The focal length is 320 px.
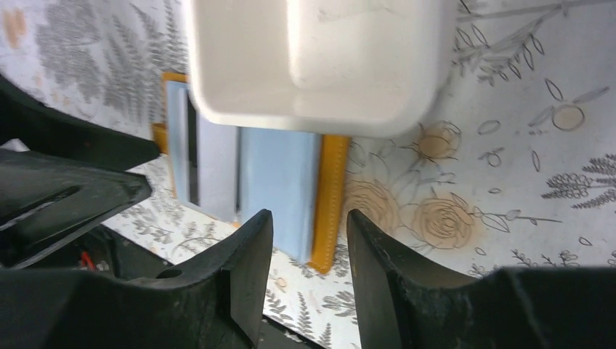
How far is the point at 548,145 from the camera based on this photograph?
0.392 feet

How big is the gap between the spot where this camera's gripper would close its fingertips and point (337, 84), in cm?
6.7

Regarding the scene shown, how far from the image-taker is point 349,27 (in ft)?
0.482

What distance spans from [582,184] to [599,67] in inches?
1.63

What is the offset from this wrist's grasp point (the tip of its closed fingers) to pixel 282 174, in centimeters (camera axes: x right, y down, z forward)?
(-1.6, -2.1, 3.6)

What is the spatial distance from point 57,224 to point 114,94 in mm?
159

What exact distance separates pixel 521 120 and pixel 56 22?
16.48 inches

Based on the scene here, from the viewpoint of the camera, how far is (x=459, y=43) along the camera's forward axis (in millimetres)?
127

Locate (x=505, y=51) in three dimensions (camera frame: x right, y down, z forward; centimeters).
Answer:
(7.5, -4.9, 12.0)

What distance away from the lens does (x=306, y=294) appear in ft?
0.706

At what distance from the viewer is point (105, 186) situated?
0.589 ft

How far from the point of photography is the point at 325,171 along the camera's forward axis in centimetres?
17.0

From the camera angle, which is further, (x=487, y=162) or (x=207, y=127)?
(x=207, y=127)

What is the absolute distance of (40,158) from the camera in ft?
0.537

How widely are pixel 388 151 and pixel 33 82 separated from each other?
471 mm

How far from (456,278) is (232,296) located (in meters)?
0.051

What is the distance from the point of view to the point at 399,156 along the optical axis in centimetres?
15.4

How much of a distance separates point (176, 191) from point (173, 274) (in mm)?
197

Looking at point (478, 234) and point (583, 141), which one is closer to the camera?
point (583, 141)

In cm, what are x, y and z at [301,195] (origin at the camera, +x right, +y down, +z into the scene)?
(-0.5, 1.0, 18.0)

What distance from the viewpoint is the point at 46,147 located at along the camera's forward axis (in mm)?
217

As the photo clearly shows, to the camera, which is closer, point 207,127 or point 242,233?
point 242,233

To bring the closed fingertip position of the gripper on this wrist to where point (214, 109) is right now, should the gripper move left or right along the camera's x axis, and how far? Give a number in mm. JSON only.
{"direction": "left", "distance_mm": 38}

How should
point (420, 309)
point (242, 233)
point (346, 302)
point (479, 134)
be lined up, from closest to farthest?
point (420, 309), point (242, 233), point (479, 134), point (346, 302)

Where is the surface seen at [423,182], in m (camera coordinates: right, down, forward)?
(0.054, 0.002, 0.151)

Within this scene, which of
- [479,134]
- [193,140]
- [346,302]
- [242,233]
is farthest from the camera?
[193,140]

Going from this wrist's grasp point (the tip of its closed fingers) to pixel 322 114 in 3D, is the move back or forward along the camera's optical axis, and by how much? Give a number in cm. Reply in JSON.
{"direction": "back", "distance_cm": 4.7}
